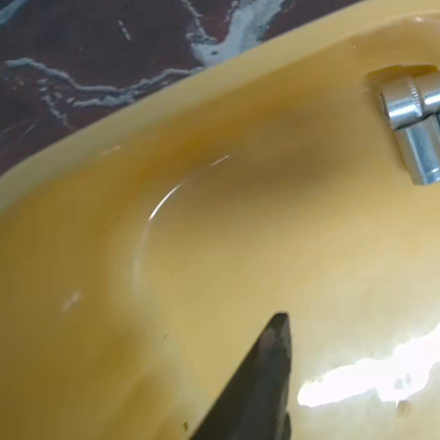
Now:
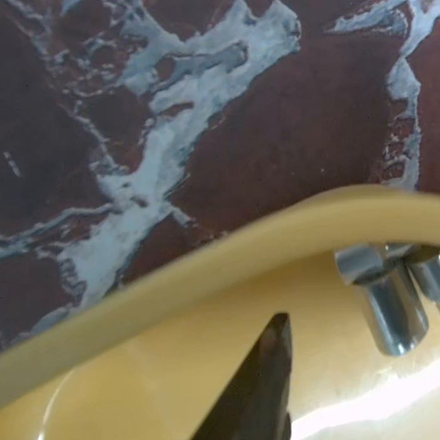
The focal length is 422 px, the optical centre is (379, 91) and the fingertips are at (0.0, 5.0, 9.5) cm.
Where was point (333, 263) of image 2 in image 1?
[384, 109]
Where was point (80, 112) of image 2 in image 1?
out of view
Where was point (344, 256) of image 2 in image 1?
[390, 104]
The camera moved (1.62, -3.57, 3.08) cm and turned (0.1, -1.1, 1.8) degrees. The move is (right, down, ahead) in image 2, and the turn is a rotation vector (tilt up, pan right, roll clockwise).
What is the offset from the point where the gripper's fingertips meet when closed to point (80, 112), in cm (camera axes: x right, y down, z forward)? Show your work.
Match in image 1: out of view, so can't triangulate
Depth by eye ≈ 11.8 cm
Right of the camera = (x − centre x) × depth / focal length = (80 − 379) × 11.8 / 422 = -8.4 cm
Down from the camera = (y − centre y) × depth / focal length = (112 − 91) × 11.8 / 422 = 0.6 cm
Offset = (right, down, depth) − fingertips = (-8.4, 0.6, 11.8) − (0.0, 5.0, 9.5) = (-8.4, -4.4, 2.3) cm
If I closed now, would that point be between the fingertips? no
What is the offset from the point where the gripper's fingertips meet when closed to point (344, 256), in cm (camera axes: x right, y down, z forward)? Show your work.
Match in image 1: (390, 104)
Lens distortion: small
Corrected for the turn = (390, 104) rotated by (-0.1, 1.1, -1.8) degrees = (399, 104)
Parallax in y = 104 − 256 = -152 px
Pixels from centre = 104 − 91 = 13 px
Depth = (focal length × move down − pixels from centre × move ahead) / parallax = (422 × (-3.57) − 13 × 3.08) / (-152) = (-1506.54 − 40.04) / (-152) = -1546.58 / (-152) = 10.2 cm
Right of the camera ≈ -0.9 cm
Down from the camera ≈ 3.8 cm
Offset = (right, down, depth) − fingertips = (-0.9, 3.8, 10.2) − (0.0, 5.0, 9.5) = (-0.9, -1.2, 0.7) cm
If I closed now, would that point be between the fingertips? maybe
